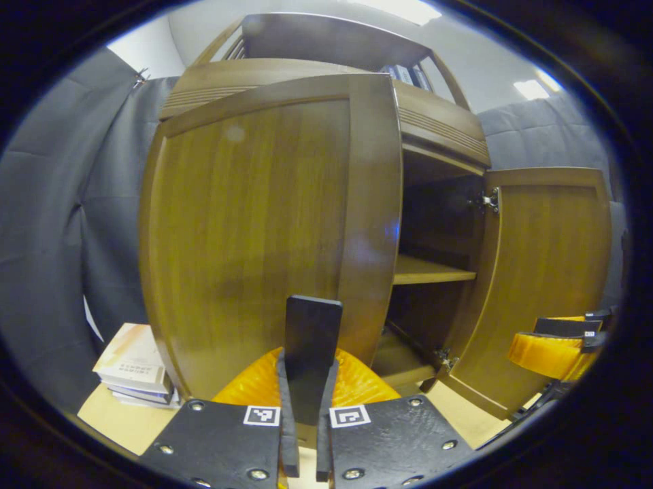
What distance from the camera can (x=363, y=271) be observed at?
4.64 inches

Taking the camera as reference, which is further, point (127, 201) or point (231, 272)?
point (127, 201)

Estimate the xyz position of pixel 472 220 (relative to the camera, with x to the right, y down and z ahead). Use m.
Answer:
(0.315, -0.059, 0.387)

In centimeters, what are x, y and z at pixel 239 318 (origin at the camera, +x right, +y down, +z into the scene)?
(-6.6, 6.6, 15.0)

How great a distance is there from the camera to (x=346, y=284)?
0.12m

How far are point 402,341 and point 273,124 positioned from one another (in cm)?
68.6

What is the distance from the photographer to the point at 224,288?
150 millimetres

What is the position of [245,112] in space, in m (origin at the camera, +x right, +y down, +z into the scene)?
(-0.060, -0.119, 0.131)

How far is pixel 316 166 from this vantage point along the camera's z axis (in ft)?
0.40

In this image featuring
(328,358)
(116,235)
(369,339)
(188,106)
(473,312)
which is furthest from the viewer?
(116,235)

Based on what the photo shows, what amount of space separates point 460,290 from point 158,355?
71.2 centimetres

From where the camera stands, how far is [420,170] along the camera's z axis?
0.43 metres

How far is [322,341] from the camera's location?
0.09 metres

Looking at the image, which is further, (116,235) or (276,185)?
(116,235)

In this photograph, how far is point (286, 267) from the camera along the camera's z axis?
13.3cm

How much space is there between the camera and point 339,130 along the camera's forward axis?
0.12 meters

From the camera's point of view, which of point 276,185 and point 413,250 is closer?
point 276,185

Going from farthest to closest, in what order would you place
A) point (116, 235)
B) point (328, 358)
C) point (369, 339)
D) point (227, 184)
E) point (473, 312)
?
point (116, 235)
point (473, 312)
point (227, 184)
point (369, 339)
point (328, 358)

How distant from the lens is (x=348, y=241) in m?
0.12

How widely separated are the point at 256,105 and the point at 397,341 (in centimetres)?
70.3

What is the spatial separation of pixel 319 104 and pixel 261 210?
0.09 m

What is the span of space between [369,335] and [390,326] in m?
0.64

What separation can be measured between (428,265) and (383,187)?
1.234ft
